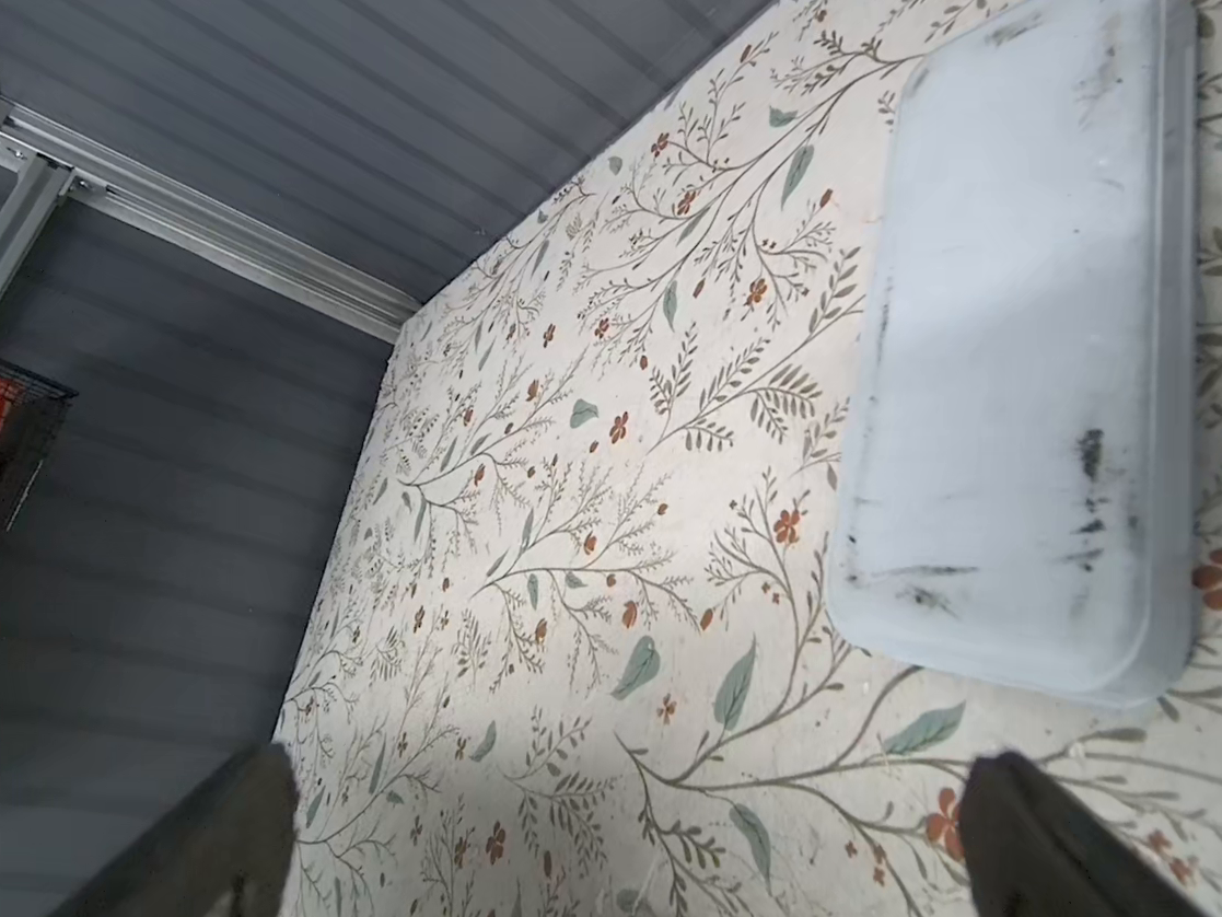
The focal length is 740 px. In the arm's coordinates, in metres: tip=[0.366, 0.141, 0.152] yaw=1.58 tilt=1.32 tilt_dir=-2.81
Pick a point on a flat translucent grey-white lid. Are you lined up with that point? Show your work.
Flat translucent grey-white lid: at (1024, 363)
Going straight down, the gripper lands at: (1132, 899)
Error right in the image ~ 0.031 m (measured in the arm's xy plane; from this camera angle, the point appears left of the landing spot)
Error up in the image ~ 0.106 m
Image right, in the arm's axes = (cos(yaw), sin(yaw)) = (cos(1.58), sin(1.58)) = (-0.009, 1.000)
Image up, in the arm's axes = (-sin(yaw), cos(yaw)) = (-1.000, -0.009)
Move = error right * image right + error up * image up = 0.031 * (-0.009, 1.000) + 0.106 * (-1.000, -0.009) = (-0.106, 0.030) m
Target = tip + move = (0.366, 0.141) + (-0.106, 0.030) = (0.260, 0.171) m
Distance to move = sqrt((-0.106)**2 + 0.030**2) = 0.110 m
Lined up (within 0.02 m)? 0.110 >= 0.02, so no
